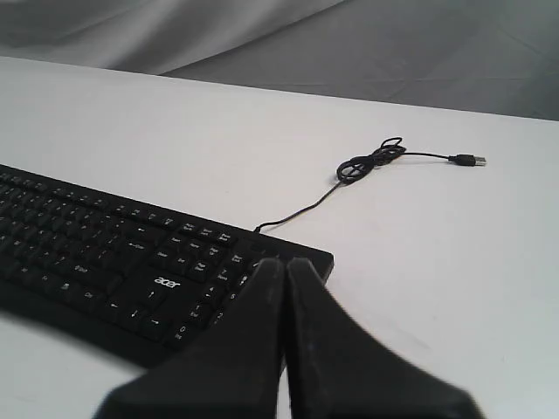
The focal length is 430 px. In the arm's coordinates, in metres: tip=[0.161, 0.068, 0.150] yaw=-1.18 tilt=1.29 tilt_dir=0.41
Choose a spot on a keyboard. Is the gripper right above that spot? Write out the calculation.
Keyboard: pixel (125, 274)
Where the gripper would land: below the image
Error right in the image ≈ -0.129 m
Error up in the image ≈ 0.161 m
Image right, in the arm's axes = (cos(yaw), sin(yaw)) = (cos(-1.18), sin(-1.18)) = (0.381, -0.925)
Image up, in the arm's axes = (-sin(yaw), cos(yaw)) = (0.925, 0.381)
Move = error right × image right + error up × image up = -0.129 × (0.381, -0.925) + 0.161 × (0.925, 0.381) = (0.100, 0.181) m
New position = tip + move = (0.161, 0.068) + (0.100, 0.181) = (0.261, 0.249) m
Distance to move = √(0.100² + 0.181²) = 0.207 m
Lined up (within 0.02 m)? 0.207 ≥ 0.02, so no
